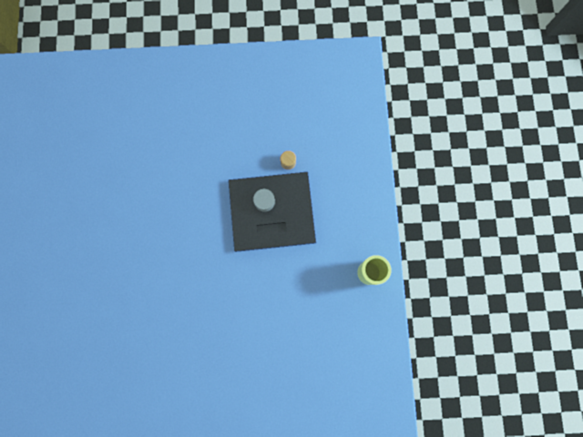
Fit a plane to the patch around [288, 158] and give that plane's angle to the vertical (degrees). 89°
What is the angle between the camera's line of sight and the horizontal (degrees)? 80°
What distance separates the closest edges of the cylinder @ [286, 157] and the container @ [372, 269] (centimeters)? 16 cm
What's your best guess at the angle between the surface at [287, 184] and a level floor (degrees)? 0°
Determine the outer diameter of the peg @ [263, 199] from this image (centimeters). 3 cm
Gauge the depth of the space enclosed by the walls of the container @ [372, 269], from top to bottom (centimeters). 5 cm
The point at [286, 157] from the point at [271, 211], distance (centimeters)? 7 cm
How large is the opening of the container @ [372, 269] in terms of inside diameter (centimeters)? 3 cm
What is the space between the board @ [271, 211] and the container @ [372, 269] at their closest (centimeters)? 6 cm
